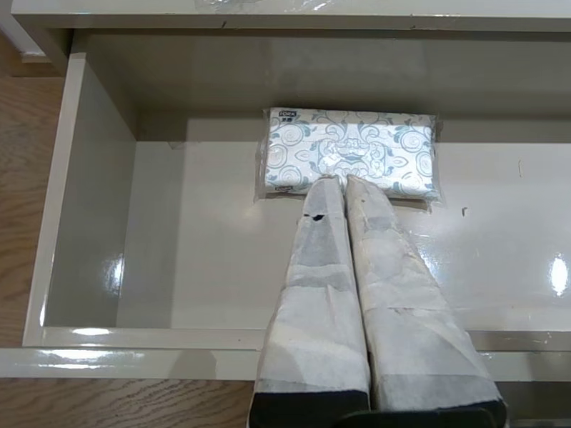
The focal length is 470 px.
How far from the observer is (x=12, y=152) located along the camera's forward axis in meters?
1.077

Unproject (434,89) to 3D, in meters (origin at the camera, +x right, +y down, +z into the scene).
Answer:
(0.165, -0.137, 0.506)

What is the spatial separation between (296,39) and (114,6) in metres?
0.155

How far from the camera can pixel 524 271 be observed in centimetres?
53.0

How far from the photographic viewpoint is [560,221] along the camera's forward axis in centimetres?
54.4

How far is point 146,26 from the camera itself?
15.62 inches

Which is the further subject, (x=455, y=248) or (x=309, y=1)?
(x=455, y=248)

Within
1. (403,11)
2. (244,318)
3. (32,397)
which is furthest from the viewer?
(32,397)

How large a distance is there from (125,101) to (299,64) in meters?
0.212

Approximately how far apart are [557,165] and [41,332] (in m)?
0.588

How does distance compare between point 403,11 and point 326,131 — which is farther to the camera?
point 326,131

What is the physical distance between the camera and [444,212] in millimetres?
551

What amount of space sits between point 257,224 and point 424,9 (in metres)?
0.291

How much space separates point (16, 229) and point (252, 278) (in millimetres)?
733

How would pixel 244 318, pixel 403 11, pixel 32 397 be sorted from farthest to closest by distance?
pixel 32 397
pixel 244 318
pixel 403 11

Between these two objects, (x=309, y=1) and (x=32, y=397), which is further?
(x=32, y=397)

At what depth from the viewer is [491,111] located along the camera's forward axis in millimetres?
563

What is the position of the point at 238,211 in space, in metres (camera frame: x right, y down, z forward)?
(-0.056, -0.003, 0.557)

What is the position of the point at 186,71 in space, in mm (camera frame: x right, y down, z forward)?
(-102, -148, 485)

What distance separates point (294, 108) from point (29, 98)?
0.853 m

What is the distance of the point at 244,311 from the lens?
52.4 cm

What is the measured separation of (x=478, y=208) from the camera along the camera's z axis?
1.811 ft

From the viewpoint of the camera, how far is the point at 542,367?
0.966ft
